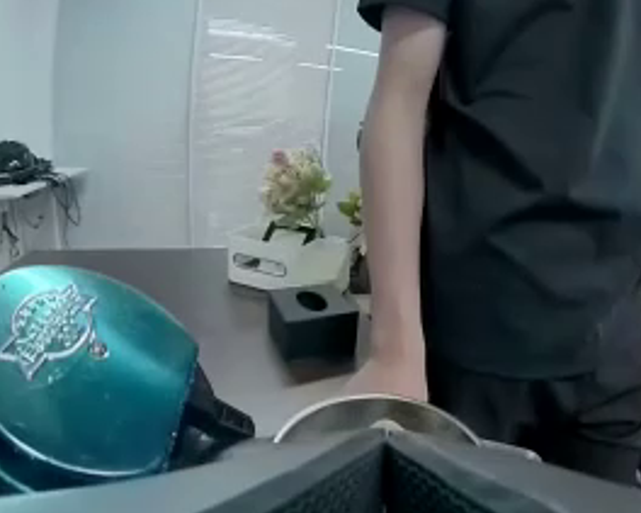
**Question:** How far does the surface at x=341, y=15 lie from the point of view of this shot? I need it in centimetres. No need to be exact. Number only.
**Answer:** 278

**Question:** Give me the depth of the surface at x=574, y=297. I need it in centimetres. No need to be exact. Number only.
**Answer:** 31

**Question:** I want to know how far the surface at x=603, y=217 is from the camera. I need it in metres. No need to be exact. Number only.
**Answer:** 0.29

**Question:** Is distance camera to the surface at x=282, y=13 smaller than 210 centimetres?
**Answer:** no

